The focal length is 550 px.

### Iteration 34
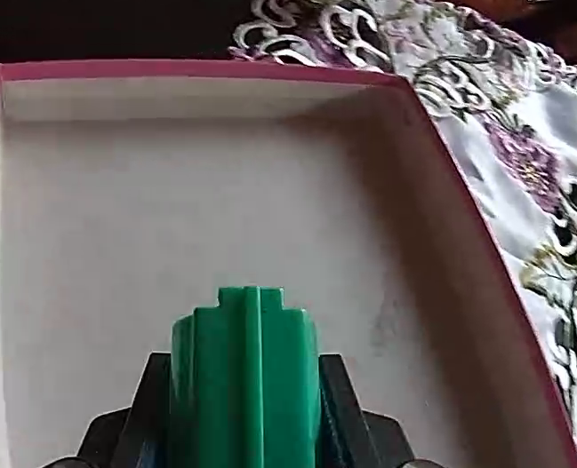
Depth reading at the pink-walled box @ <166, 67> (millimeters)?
211 mm

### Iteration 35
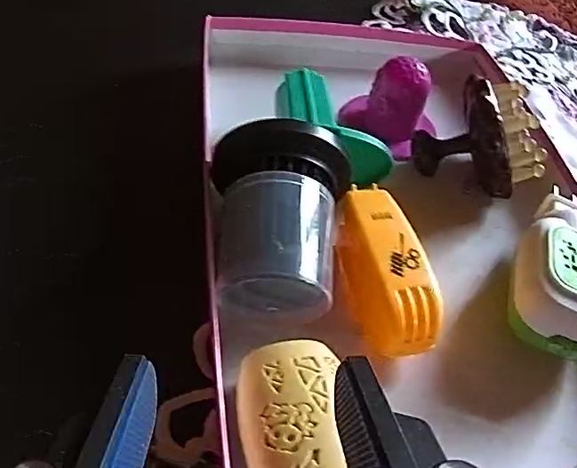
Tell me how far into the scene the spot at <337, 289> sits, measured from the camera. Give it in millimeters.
222 mm
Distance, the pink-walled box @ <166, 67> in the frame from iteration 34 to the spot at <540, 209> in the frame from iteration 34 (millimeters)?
213 mm
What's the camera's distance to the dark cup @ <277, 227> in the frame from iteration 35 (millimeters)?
191 mm
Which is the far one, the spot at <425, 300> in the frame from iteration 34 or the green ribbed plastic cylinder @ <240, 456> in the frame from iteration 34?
The spot at <425, 300> in the frame from iteration 34
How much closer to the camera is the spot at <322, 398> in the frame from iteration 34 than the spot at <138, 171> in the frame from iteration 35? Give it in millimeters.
158 mm
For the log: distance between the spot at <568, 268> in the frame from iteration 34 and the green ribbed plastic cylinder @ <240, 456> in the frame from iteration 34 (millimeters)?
256 mm
